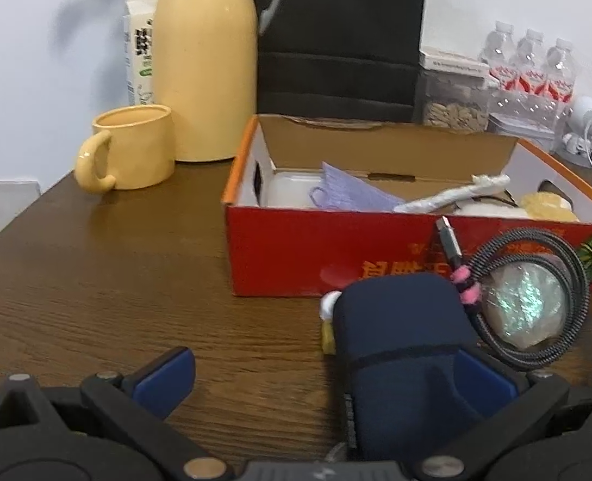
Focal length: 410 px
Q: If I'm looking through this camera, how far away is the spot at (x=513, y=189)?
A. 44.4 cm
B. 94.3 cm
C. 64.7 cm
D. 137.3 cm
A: A. 44.4 cm
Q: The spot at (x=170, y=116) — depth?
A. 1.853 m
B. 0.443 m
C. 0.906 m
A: B. 0.443 m
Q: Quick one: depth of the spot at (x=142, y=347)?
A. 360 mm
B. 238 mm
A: B. 238 mm
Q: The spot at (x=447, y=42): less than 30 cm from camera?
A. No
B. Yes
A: A. No
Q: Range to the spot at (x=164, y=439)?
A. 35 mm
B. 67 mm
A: B. 67 mm
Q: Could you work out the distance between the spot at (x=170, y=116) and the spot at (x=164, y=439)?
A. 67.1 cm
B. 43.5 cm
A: B. 43.5 cm
